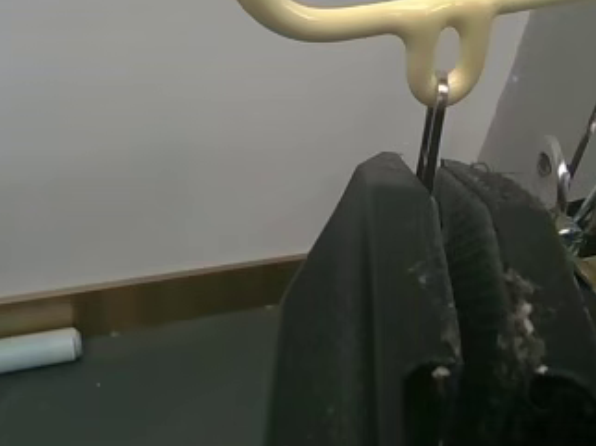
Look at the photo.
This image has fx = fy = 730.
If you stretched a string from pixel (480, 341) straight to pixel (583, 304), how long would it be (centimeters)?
Estimated: 1.1 centimeters.
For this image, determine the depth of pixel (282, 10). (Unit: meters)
That's 0.098 meters.
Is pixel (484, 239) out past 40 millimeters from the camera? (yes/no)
Yes
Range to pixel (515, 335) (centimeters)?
It's about 6.6 centimeters away.
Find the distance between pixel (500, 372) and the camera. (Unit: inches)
Somewhere near 2.6 inches.
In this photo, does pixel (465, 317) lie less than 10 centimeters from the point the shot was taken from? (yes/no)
Yes
